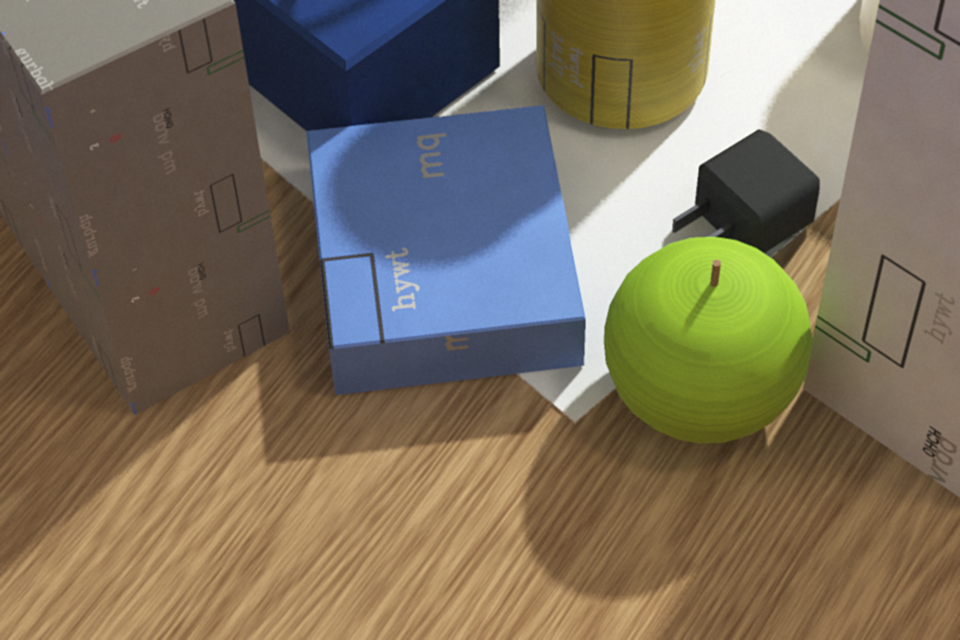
Operator: Does the plug near (754,193) fall at a range of less than 100 cm from the camera? Answer in JSON.
Robot: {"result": true}
Operator: How far is the spot at (287,20) from me, looking through this camera? In centimetres, please. Answer in JSON.
Robot: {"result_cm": 67.3}
Operator: From this vantage point, how far off is the box near (444,250)? In centimetres, please. Answer in JSON.
Robot: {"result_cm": 65.0}
